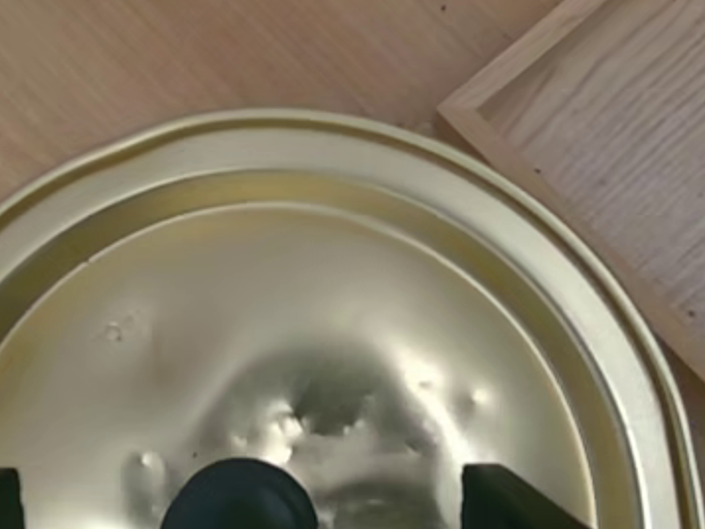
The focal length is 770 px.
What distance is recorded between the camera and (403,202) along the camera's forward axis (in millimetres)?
159

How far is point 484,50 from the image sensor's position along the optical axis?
0.247m

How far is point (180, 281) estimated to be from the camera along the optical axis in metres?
0.159

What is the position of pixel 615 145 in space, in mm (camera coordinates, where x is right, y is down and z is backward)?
(77, -35, -230)

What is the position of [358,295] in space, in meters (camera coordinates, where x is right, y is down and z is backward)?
(0.001, 0.006, -0.156)

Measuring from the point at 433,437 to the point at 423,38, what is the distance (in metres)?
0.145

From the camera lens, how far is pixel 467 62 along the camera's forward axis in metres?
0.246

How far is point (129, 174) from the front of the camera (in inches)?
6.25

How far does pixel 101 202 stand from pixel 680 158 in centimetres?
16.4

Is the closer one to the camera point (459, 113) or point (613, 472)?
point (613, 472)

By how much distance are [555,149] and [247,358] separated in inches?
4.86

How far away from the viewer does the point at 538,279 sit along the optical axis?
6.10 inches

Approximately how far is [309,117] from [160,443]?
0.072m

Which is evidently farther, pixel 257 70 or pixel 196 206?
pixel 257 70

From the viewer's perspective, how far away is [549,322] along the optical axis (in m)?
0.154

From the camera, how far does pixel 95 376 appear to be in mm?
153

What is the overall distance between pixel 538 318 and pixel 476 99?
3.34 inches

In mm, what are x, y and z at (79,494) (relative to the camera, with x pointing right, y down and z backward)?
(-53, 45, -145)

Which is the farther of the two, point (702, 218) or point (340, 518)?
point (702, 218)

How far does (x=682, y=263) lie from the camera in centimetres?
22.1

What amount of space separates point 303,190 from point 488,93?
0.081 m
